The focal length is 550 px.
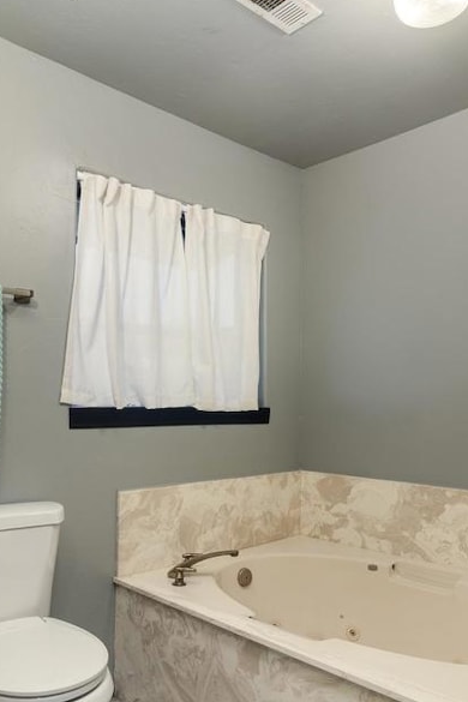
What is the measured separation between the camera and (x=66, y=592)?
1994mm

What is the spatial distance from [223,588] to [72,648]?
2.97ft

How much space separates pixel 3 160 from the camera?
2.02 metres

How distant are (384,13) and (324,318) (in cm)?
133

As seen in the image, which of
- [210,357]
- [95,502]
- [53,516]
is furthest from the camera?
[210,357]

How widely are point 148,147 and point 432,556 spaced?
210cm

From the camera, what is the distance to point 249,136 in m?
2.70

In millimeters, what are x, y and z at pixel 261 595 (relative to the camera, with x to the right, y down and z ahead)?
(121, 1101, 2332)

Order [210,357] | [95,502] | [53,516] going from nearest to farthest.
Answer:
1. [53,516]
2. [95,502]
3. [210,357]

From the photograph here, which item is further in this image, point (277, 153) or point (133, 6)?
point (277, 153)

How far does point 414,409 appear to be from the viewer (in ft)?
7.98

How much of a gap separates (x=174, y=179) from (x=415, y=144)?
42.0 inches

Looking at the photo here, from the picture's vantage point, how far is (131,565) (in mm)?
2168

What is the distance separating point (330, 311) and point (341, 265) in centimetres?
23

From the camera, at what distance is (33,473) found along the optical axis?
1961mm

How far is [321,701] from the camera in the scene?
1.39 metres

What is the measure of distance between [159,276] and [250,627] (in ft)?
4.73

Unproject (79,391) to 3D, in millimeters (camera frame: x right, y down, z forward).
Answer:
(-586, 164, 2098)

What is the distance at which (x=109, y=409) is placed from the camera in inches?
86.3

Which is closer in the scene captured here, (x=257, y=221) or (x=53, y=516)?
(x=53, y=516)

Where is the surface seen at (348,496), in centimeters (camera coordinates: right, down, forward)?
(57, 72, 263)

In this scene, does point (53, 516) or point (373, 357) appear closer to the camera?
point (53, 516)

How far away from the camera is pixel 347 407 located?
2707mm
